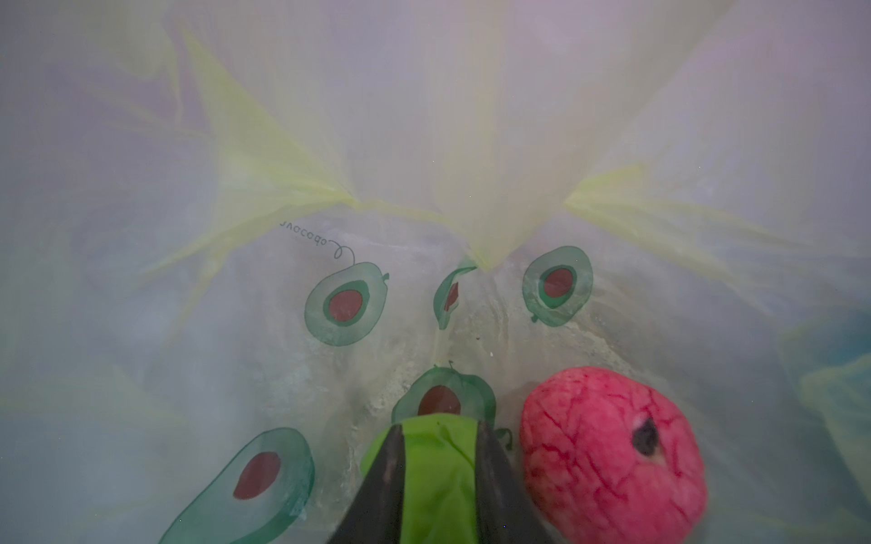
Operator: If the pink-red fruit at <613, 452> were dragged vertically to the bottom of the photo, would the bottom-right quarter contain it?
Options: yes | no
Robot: yes
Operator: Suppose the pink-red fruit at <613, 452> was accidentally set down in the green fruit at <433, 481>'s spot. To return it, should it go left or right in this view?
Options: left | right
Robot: right
